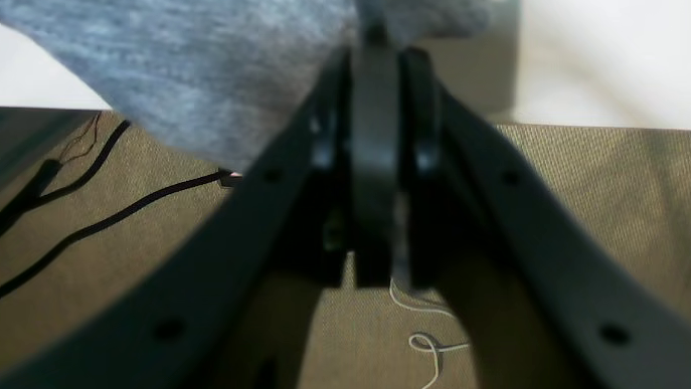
(1) i need the depth for pixel (648, 251)
In cm, please. Round it. Digits only.
Solution: 107
(2) i need the depth for pixel (556, 80)
In cm, please. Round it. Digits only.
Solution: 14
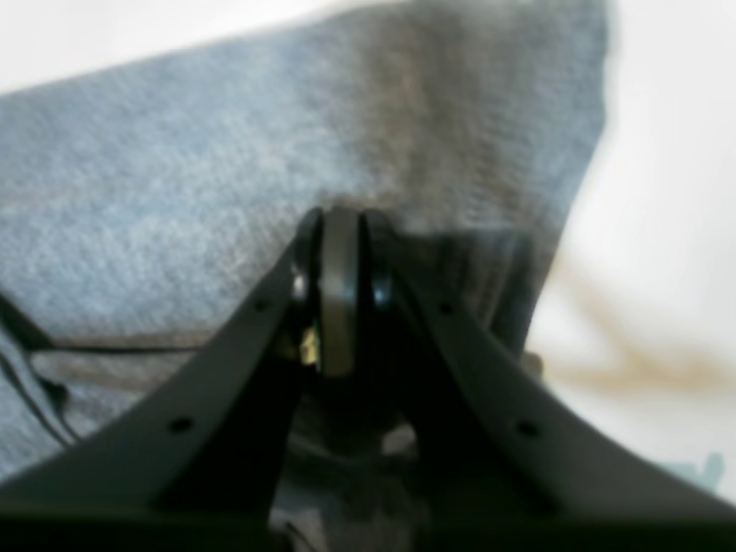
(3) i need the depth for pixel (257, 175)
In cm, please. Round it. Digits only.
Solution: 11
(4) i need the depth for pixel (692, 92)
In cm, please. Round it. Digits only.
Solution: 10
